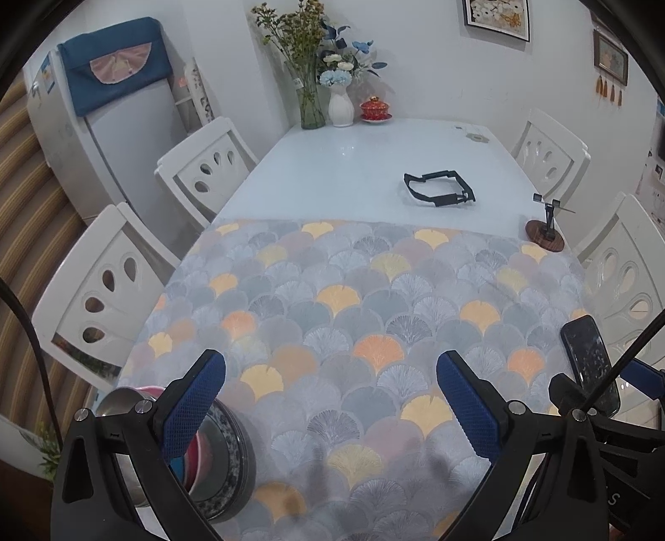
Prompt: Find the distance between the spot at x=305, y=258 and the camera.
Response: 39.5 centimeters

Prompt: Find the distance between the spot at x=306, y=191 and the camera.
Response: 54.4 centimeters

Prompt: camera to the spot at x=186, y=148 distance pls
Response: 55.6 centimeters

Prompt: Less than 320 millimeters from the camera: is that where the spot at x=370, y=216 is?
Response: no

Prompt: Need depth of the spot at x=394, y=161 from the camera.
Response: 59.6 centimeters

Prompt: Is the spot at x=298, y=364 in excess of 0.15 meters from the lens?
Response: yes

